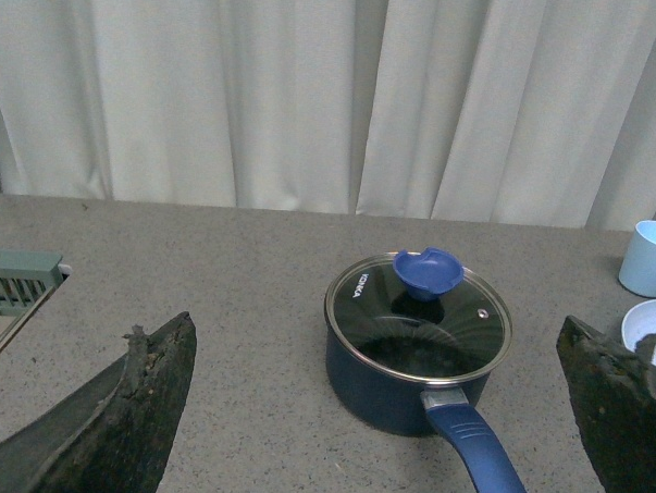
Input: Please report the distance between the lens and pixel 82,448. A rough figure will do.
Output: 6 cm
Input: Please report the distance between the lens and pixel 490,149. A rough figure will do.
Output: 64 cm
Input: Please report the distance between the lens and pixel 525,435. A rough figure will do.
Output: 39 cm
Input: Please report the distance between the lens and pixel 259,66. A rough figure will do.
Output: 60 cm
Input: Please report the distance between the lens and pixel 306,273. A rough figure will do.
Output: 58 cm
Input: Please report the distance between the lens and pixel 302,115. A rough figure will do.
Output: 63 cm
